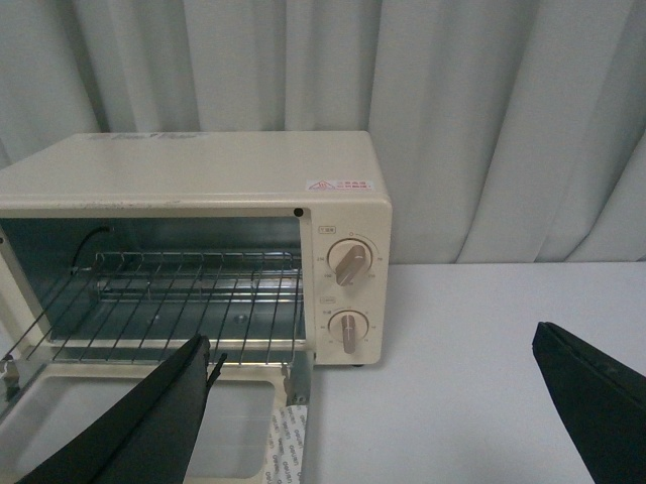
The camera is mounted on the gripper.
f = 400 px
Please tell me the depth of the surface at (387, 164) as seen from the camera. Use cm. The surface at (387, 164) sits about 49.7 cm away.
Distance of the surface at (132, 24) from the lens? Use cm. Roughly 40.8 cm.
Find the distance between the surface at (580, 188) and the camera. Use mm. Depth: 515 mm.
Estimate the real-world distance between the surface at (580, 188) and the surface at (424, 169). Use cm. 20.7 cm or so.
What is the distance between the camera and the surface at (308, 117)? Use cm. 46.7 cm from the camera.
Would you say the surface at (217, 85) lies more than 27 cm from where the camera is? yes
